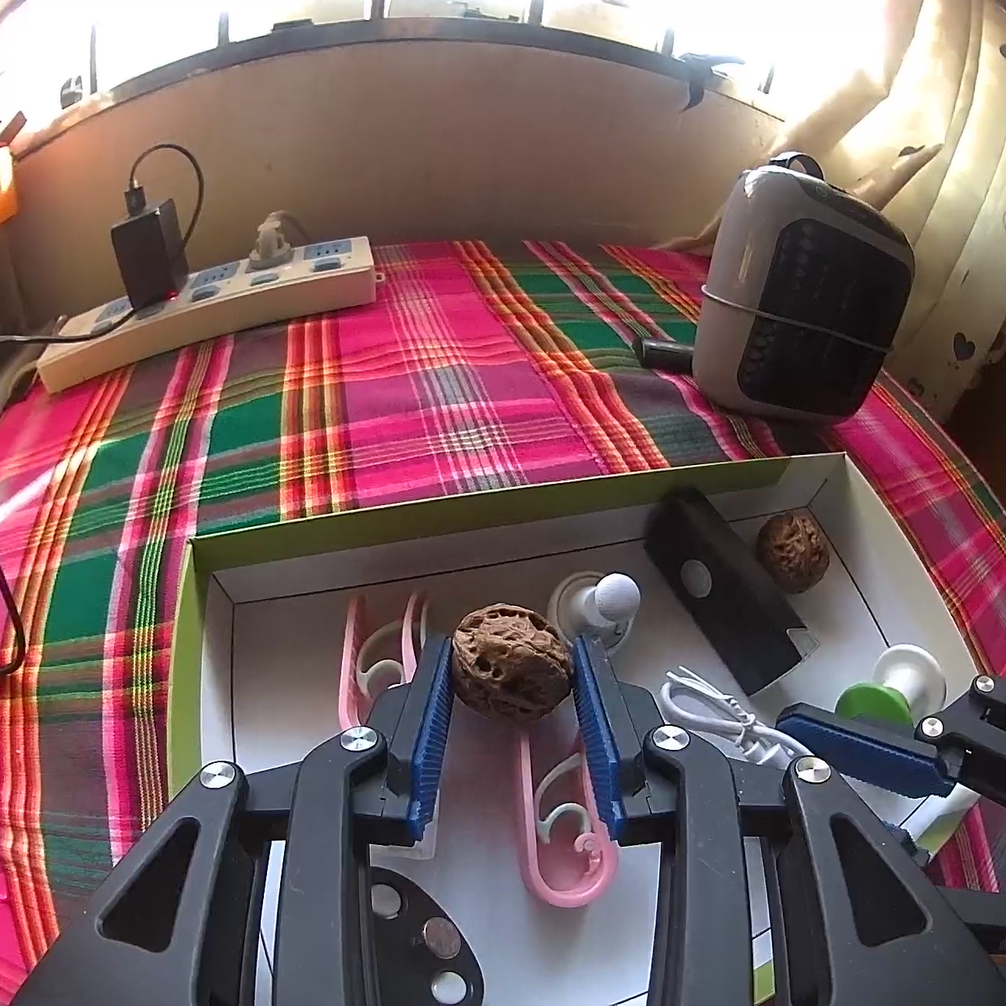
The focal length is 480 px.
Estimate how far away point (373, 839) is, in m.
0.065
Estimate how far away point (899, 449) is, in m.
0.244
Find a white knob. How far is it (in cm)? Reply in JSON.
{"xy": [609, 600], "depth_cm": 11.6}
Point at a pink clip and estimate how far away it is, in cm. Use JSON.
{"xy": [566, 844], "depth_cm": 9.7}
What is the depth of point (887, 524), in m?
0.144
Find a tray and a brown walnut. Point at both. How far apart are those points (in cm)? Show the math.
Tray: pixel (388, 515), depth ≈ 12.3 cm
Brown walnut: pixel (512, 664), depth ≈ 10.3 cm
Offset in the image plane ≈ 4.7 cm
Depth offset = 12.3 − 10.3 = 2.0 cm
Total distance = √(offset in the image plane² + depth offset²) = √(4.7² + 2.0²) = 5.1 cm
